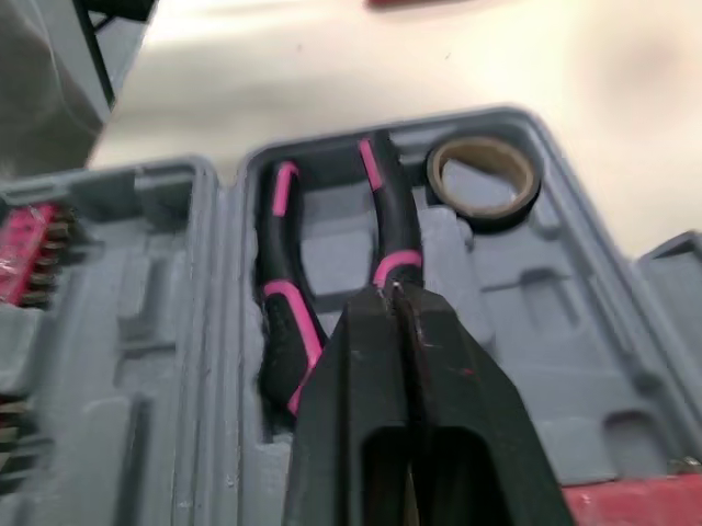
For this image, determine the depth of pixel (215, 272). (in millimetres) ~144 mm
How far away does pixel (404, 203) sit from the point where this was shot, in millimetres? ~147 mm
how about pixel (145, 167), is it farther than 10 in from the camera No
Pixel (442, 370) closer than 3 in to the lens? Yes
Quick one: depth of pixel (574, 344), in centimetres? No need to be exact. ~13 cm
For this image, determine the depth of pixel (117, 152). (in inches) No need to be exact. ~8 in
